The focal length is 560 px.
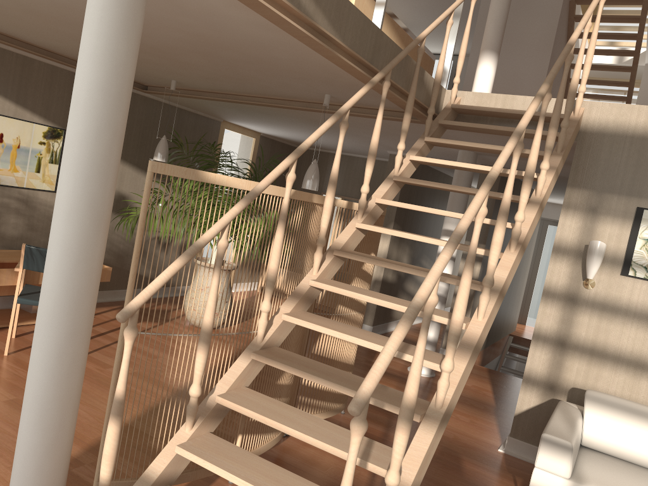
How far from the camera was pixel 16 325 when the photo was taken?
4645mm

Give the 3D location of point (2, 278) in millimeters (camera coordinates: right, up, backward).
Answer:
(-2588, -288, -4523)

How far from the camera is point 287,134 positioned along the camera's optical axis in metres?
7.70

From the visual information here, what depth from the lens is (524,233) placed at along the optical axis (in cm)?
310

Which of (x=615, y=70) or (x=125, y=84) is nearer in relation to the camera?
(x=125, y=84)

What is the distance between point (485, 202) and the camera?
2.25 metres

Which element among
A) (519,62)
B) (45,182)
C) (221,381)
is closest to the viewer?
(221,381)

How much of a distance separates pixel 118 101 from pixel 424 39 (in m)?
2.34

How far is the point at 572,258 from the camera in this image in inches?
162

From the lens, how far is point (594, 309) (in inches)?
159

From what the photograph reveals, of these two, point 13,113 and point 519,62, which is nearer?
point 13,113

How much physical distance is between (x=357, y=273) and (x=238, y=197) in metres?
2.28

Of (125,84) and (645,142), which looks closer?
(125,84)

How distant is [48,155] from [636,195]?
5131 millimetres

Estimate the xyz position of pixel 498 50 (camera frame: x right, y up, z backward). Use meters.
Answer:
(1.79, 1.97, -5.73)

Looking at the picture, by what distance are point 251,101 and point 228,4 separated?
8.92ft

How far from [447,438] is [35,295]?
3.43m

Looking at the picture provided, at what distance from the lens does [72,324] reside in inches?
82.2

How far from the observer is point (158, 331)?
5657mm

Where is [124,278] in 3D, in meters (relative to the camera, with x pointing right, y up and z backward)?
(-2.35, -0.42, -6.62)

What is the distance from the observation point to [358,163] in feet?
28.5

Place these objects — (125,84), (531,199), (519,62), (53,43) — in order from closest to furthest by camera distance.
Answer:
1. (125,84)
2. (531,199)
3. (53,43)
4. (519,62)

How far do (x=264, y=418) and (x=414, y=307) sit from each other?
967 millimetres
